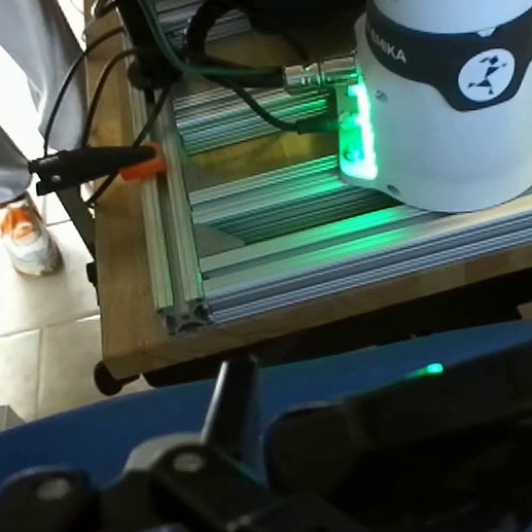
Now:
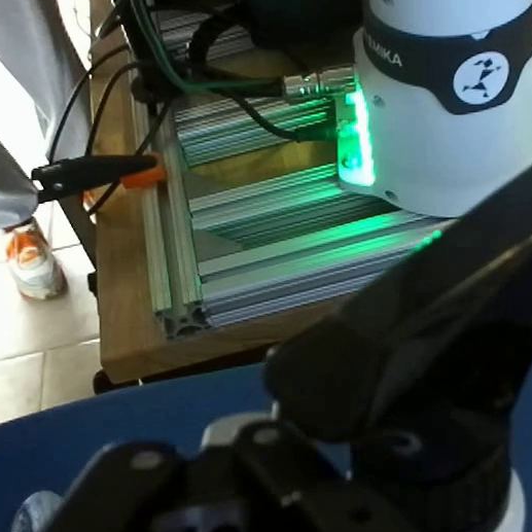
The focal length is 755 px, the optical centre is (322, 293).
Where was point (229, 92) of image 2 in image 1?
[229, 81]
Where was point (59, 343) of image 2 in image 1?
[55, 320]
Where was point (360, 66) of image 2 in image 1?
[362, 58]
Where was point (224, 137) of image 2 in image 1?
[224, 125]
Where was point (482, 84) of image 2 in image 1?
[487, 81]
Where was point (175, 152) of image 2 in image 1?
[174, 142]
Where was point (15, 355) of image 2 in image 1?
[12, 332]
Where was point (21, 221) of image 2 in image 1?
[14, 197]
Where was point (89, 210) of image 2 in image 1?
[86, 201]
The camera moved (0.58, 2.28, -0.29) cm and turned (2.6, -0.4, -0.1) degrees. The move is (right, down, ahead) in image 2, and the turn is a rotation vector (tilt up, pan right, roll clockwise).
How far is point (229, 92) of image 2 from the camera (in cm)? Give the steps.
Same point in image 1: (229, 81)
Lens distortion: small
With the camera's turn undone = (229, 81) rotated by (-2.6, 0.4, 0.1) degrees = (236, 118)
Shift in y = 118 − 92 = 26 px
Pixels from centre = 118 − 293 = -175 px
Depth = (focal length × move down − pixels from centre × move ahead) / shift = (755 × 2.28 − (-175) × (-0.29)) / 26 = (1721.4 − 50.75) / 26 = 1670.65 / 26 = 64.3 cm
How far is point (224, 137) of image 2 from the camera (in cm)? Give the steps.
Same point in image 1: (224, 125)
Lens distortion: small
With the camera's turn undone = (224, 125) rotated by (-2.6, 0.4, 0.1) degrees = (230, 161)
Shift in y = 161 − 137 = 24 px
Pixels from centre = 161 − 293 = -132 px
Depth = (focal length × move down − pixels from centre × move ahead) / shift = (755 × 2.28 − (-132) × (-0.29)) / 24 = (1721.4 − 38.28) / 24 = 1683.12 / 24 = 70.1 cm
